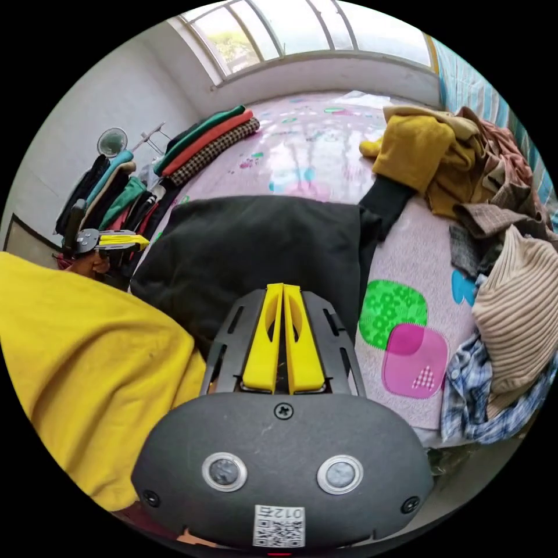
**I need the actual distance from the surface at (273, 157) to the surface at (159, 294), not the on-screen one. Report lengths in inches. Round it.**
Close to 24 inches.

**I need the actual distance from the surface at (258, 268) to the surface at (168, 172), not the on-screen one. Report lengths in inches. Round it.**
Close to 33 inches.

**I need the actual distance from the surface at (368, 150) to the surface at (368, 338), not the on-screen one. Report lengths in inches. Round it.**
Close to 21 inches.

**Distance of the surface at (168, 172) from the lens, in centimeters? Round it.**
It's 61 centimeters away.

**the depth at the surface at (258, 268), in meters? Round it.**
0.28 meters or so.

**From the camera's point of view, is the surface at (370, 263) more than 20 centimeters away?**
Yes.

